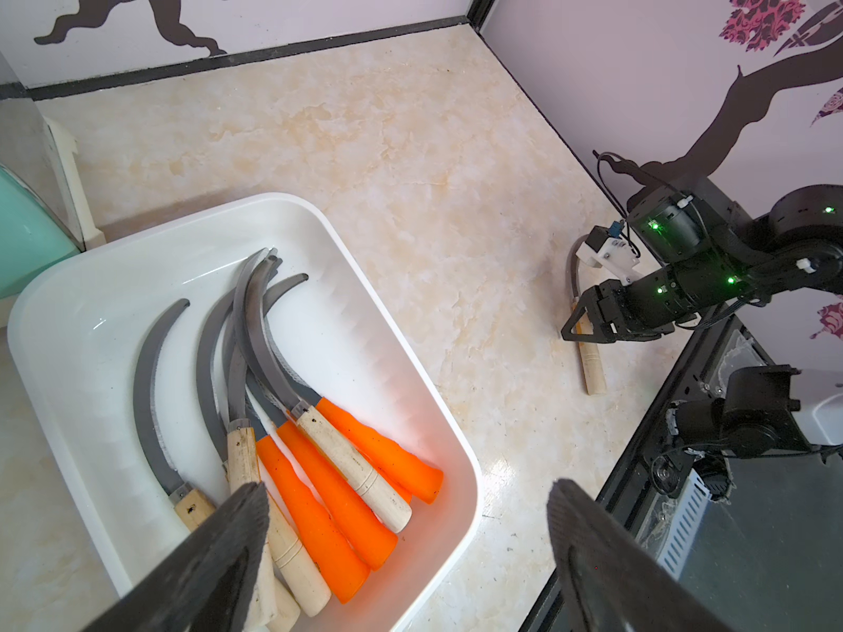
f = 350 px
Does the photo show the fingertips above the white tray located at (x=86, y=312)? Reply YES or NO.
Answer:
NO.
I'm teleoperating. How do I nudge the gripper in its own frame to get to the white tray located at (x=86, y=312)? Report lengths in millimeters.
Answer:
Move 261 mm left, 50 mm down and 193 mm forward.
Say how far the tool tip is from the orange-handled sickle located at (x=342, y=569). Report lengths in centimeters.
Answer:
I estimate 26.0 cm.
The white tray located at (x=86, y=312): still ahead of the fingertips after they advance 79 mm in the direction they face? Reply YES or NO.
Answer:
YES
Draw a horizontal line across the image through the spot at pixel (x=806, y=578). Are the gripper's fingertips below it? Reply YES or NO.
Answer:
NO.
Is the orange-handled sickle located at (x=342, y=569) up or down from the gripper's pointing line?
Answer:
Go down.
